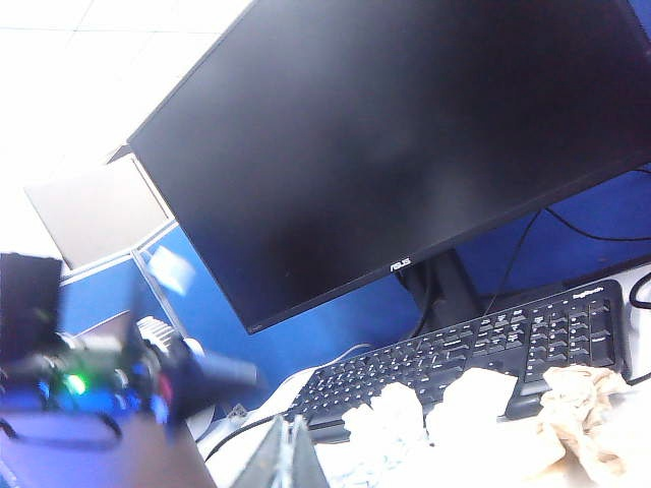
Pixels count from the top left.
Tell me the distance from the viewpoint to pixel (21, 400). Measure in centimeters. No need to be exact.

32 centimeters.

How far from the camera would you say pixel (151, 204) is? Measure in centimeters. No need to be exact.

229 centimeters.

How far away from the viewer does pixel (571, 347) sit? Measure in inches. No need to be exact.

16 inches.

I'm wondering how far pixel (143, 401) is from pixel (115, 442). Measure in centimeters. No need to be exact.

19 centimeters.

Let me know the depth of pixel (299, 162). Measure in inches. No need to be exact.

23 inches.

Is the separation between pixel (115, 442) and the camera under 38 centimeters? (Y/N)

N.

